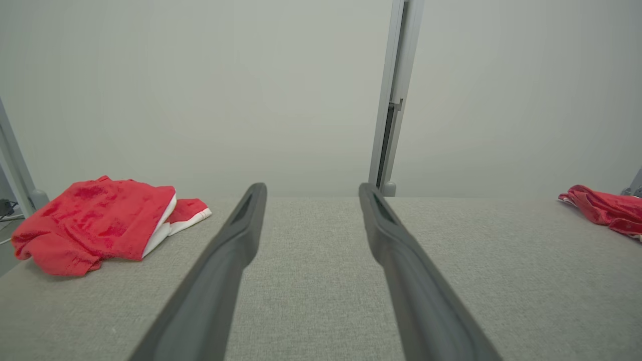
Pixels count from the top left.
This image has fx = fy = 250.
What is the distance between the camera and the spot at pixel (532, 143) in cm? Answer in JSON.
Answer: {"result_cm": 75.6}
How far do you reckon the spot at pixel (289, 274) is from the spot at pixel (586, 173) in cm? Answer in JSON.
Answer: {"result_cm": 115.4}
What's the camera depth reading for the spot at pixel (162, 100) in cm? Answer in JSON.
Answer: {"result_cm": 60.8}
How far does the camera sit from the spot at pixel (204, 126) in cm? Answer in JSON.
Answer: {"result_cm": 64.8}
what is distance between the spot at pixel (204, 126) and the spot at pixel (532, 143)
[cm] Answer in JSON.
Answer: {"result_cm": 101.5}
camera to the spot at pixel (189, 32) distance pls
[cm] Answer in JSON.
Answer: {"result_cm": 55.1}
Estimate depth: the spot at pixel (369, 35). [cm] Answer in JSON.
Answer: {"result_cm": 59.0}
